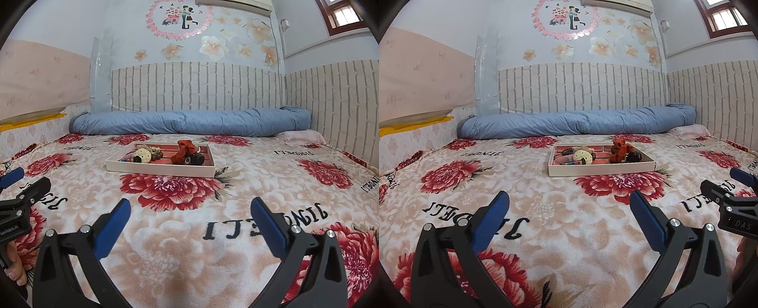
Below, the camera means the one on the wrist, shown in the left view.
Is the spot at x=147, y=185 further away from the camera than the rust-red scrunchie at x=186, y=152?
no
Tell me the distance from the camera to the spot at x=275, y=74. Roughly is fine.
The range from the camera to the spot at x=275, y=74 is 117 centimeters.
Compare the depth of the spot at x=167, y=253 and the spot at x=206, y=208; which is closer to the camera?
Between the spot at x=206, y=208 and the spot at x=167, y=253, the nearer to the camera turns out to be the spot at x=167, y=253.
